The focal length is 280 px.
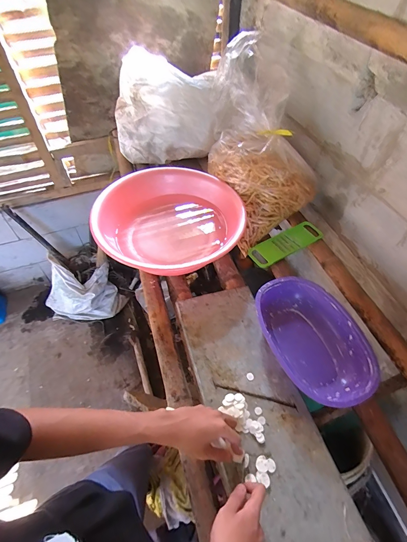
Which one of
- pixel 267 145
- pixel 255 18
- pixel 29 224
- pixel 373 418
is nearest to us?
pixel 373 418

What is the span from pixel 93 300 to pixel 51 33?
1192 millimetres

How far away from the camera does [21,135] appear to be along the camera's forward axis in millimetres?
1247

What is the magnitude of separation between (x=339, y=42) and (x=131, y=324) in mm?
1479

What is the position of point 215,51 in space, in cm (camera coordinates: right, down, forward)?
(5.5, -100.4, 130.0)

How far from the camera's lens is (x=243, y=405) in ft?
1.865

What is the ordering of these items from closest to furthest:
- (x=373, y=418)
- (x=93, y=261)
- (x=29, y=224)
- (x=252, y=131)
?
(x=373, y=418) → (x=252, y=131) → (x=29, y=224) → (x=93, y=261)

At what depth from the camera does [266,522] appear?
466 mm

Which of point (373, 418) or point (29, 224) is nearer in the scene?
point (373, 418)

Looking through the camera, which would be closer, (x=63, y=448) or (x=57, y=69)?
(x=63, y=448)

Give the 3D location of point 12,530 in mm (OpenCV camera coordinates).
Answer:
(-197, 267, 293)

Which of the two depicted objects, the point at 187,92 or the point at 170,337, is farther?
the point at 187,92

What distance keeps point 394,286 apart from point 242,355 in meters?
0.497

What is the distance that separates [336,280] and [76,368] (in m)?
1.341

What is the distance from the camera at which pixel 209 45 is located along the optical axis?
126.9 cm

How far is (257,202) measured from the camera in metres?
0.842

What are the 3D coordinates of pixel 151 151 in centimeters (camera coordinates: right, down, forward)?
(-19.7, -45.6, 107.9)

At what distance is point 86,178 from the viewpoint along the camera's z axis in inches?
57.59

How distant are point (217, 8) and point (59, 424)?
1.566 meters

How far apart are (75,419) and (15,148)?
4.420 feet

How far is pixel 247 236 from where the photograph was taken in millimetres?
875

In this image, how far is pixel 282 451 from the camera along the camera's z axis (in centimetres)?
53.4

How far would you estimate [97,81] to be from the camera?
1.186 meters
